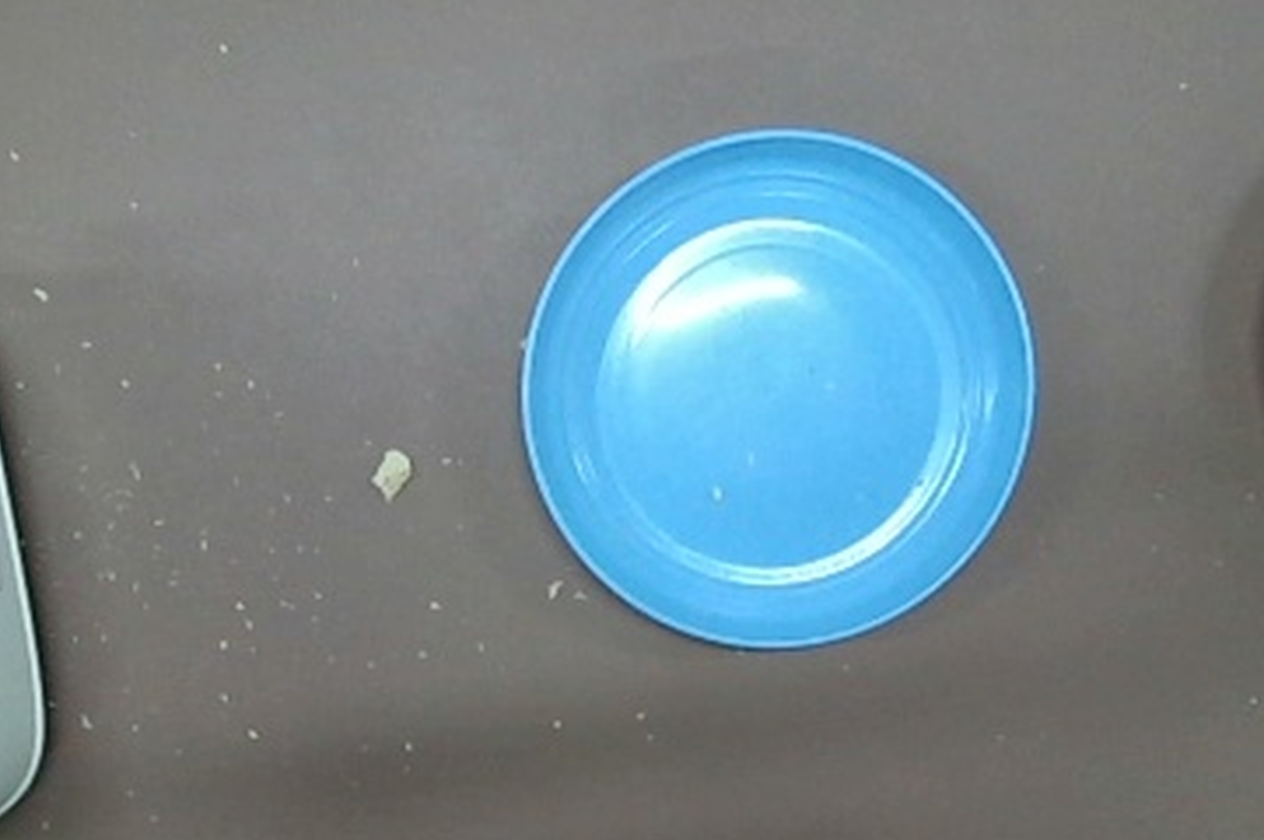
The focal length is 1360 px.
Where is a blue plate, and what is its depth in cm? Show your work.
Pixel: (782, 344)
Edge pixels: (523, 390), (1034, 390)
Size in the image = 1034 - 523 = 511 px
Real size ≈ 19.9 cm
Depth = focal length * real size / size in the image = 1360 * 19.9 / 511 = 53.0 cm
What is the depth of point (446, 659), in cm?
56.4
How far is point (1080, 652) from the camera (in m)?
0.564
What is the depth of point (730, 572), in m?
0.550
